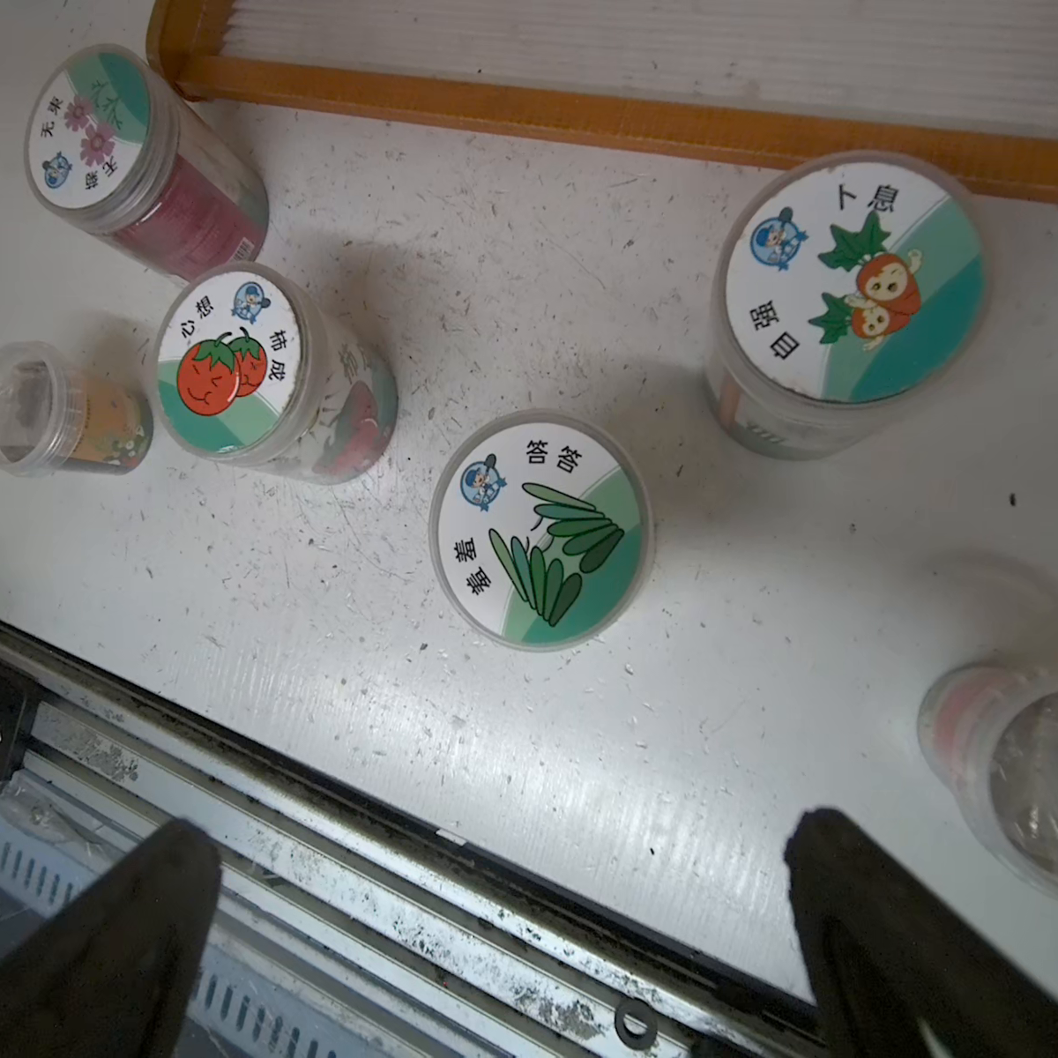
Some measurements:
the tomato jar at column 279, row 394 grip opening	74 mm
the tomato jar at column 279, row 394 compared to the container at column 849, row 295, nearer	The container
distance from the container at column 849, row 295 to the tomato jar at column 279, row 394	215 mm
